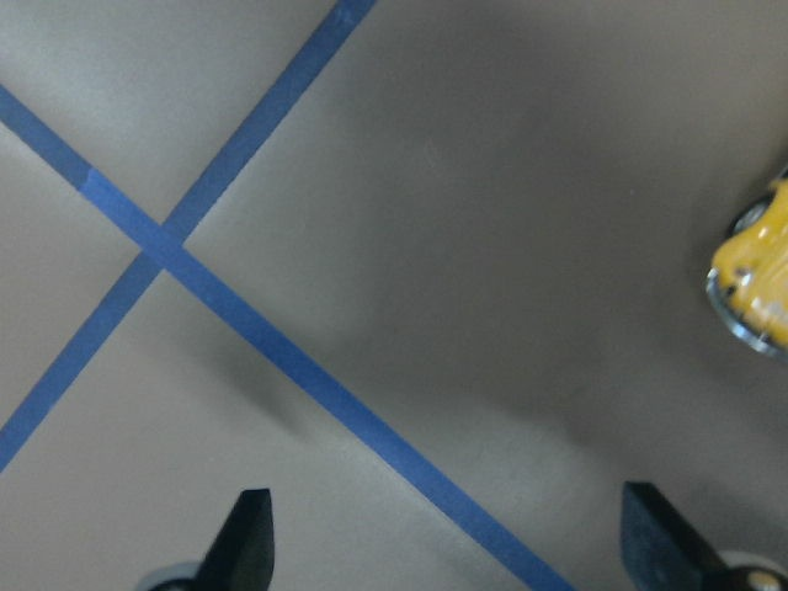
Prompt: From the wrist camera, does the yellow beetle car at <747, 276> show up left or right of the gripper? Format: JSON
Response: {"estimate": "right"}

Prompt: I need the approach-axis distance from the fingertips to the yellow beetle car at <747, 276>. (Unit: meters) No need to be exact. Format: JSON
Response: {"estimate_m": 0.01}

